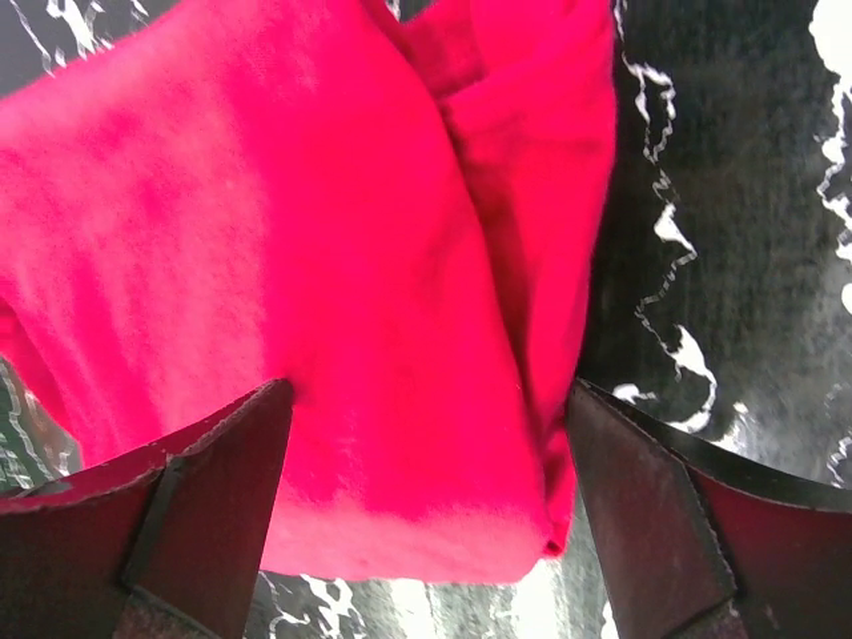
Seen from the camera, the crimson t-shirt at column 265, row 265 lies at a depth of 5.6 inches.
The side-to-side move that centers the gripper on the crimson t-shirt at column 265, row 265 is 1.7 inches to the left.
